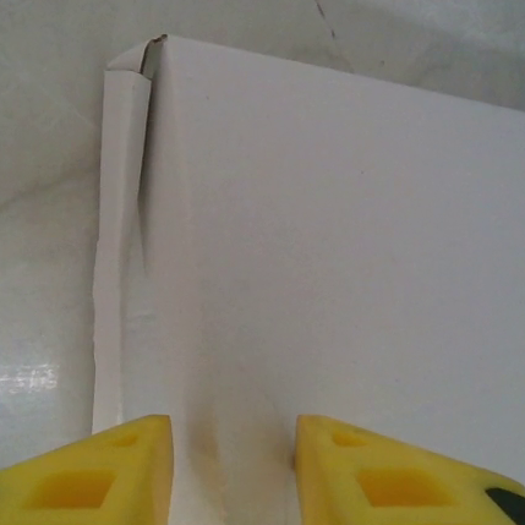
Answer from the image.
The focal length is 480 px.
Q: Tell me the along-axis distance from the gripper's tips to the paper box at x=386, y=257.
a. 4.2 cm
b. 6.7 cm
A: a. 4.2 cm
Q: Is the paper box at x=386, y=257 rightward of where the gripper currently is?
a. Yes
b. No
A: a. Yes
